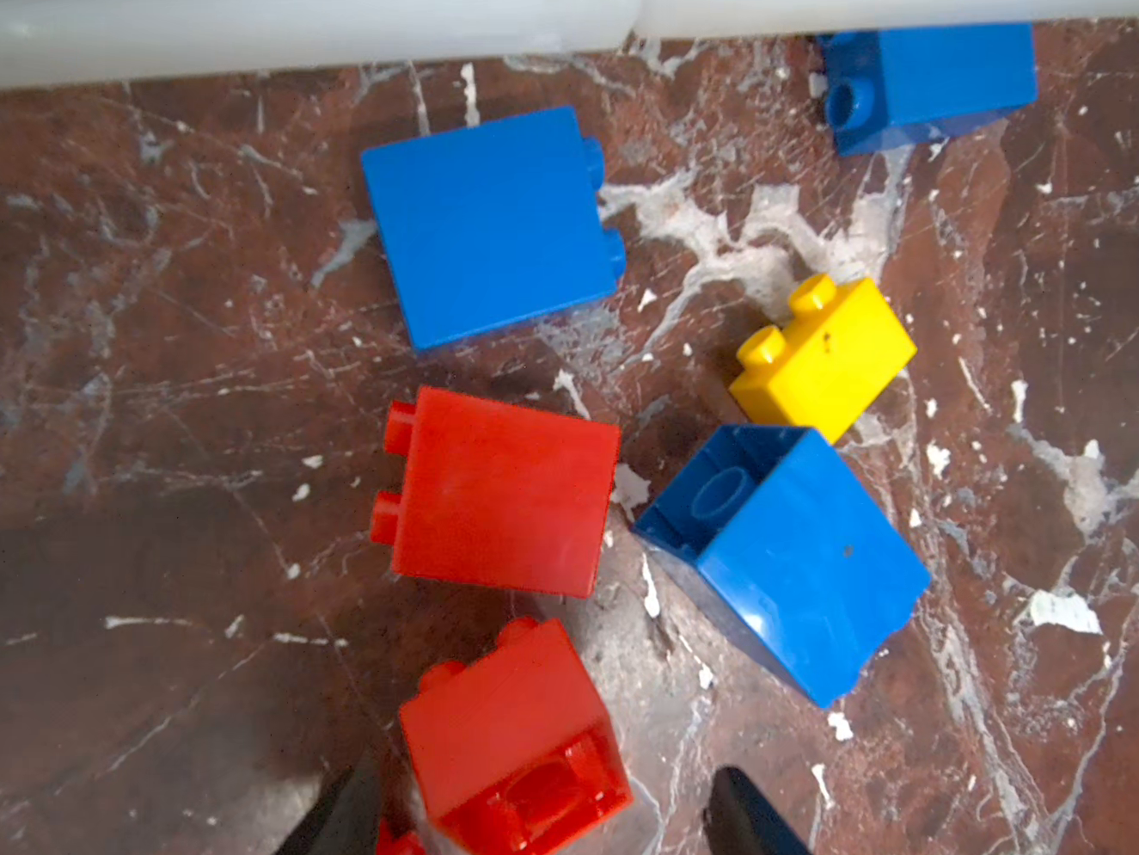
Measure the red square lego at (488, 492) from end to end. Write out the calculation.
Actual size ≈ 3.8 cm
Opposite edges: (404, 479), (606, 511)
Apparent size = √((606 − 404)² + (511 − 479)²) = 205 px
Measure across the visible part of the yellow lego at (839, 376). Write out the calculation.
Actual size ≈ 2.3 cm
Opposite edges: (788, 327), (868, 405)
Apparent size = √((868 − 788)² + (405 − 327)²) = 112 px
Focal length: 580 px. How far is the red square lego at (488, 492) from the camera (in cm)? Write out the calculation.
Distance = focal length × actual size / apparent size = 580 × 3.8 / 205 = 10.8 cm
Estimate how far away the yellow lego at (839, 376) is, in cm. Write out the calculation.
Distance = focal length × actual size / apparent size = 580 × 2.3 / 112 = 11.9 cm
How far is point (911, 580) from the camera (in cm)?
10.9
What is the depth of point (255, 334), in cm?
10.9
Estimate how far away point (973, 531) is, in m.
0.151
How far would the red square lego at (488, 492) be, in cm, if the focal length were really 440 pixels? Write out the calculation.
Distance = focal length × actual size / apparent size = 440 × 3.8 / 205 = 8.2 cm
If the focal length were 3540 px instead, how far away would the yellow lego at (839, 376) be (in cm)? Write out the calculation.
Distance = focal length × actual size / apparent size = 3540 × 2.3 / 112 = 72.7 cm
